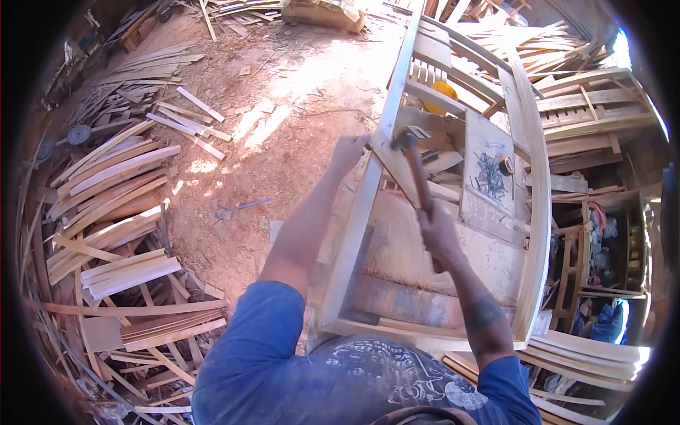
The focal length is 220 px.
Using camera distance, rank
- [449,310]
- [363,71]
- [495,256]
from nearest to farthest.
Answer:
[449,310] < [495,256] < [363,71]

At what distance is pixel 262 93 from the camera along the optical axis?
1469 mm

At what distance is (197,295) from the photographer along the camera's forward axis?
1138mm

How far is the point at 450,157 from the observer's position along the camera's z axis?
3.408 feet

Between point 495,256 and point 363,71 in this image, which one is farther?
point 363,71

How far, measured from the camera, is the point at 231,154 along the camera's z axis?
1309mm

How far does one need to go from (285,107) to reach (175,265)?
54.25 inches

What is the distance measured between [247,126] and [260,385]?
5.335 feet

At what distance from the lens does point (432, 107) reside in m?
1.10

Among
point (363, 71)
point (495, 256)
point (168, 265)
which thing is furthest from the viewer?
point (363, 71)

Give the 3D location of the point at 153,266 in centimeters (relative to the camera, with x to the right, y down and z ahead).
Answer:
(-107.5, 26.5, 83.0)

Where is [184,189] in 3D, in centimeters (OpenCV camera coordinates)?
(-111.2, -20.5, 118.3)

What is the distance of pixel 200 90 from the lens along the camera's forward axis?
136.3 cm

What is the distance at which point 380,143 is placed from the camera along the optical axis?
50.8cm

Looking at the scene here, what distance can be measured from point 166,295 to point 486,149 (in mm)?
1991

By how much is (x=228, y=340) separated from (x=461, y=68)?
3.04m

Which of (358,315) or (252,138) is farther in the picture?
(252,138)

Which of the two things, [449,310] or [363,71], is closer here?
[449,310]

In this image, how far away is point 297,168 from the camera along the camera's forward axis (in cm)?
143.0

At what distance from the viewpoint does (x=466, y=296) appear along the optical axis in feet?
1.12

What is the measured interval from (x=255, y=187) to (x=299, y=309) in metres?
1.25

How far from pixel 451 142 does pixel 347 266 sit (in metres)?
0.98

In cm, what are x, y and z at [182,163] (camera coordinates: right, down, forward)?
(-118.4, -40.0, 120.8)
